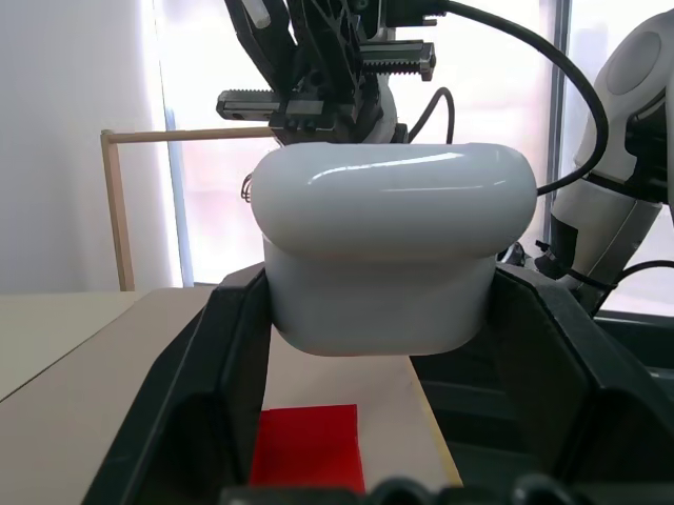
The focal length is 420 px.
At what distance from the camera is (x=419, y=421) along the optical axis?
324 mm

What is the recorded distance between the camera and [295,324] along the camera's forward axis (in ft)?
0.300

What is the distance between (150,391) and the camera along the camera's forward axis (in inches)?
2.45

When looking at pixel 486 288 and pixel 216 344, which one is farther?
pixel 486 288

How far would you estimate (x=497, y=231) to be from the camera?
0.075 m

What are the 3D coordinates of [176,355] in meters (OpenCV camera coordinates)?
(-0.025, 0.016, 0.066)

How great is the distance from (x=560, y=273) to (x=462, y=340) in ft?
0.948

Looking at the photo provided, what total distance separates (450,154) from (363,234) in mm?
22

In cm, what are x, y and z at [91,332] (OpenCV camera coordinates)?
(-32.4, 10.7, 54.3)

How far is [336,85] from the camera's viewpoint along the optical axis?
175 mm

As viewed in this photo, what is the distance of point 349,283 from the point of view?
87mm

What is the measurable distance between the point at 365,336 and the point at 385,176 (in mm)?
37

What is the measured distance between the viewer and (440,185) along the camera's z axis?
73mm

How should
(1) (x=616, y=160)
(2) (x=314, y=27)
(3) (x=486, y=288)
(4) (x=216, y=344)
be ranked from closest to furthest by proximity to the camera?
(4) (x=216, y=344) < (3) (x=486, y=288) < (2) (x=314, y=27) < (1) (x=616, y=160)

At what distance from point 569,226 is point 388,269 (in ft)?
0.967

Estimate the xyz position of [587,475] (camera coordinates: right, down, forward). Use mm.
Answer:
(42, 37, 67)

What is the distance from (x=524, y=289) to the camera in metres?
0.079

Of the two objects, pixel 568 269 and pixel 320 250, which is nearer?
pixel 320 250

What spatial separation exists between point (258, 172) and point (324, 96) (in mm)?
114

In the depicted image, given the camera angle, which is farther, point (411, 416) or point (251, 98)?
point (411, 416)

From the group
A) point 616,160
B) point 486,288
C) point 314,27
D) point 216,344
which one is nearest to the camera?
point 216,344

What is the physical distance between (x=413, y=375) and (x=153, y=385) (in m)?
0.354

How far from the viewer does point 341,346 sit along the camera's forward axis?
0.306 feet
